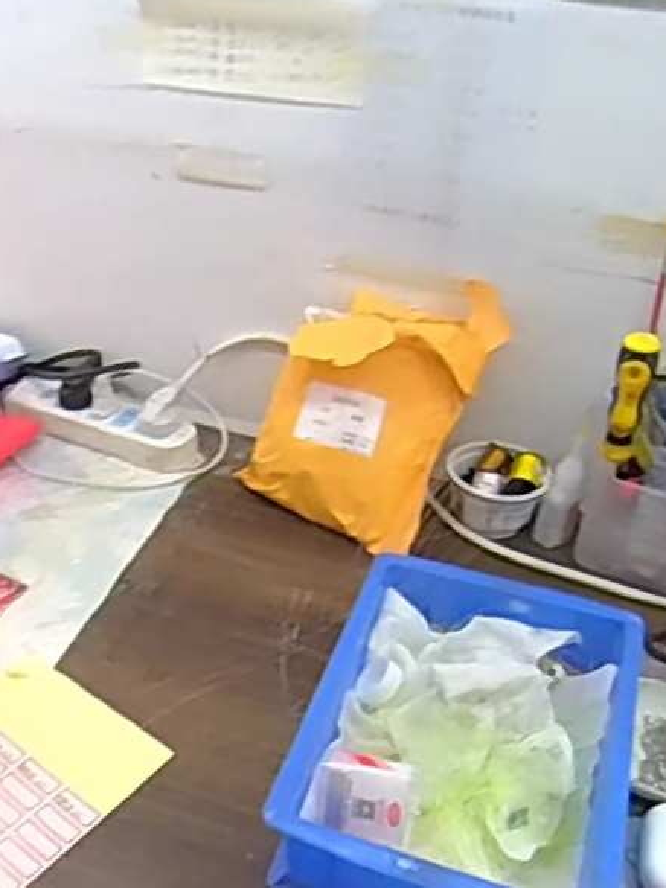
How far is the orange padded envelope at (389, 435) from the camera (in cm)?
76.7
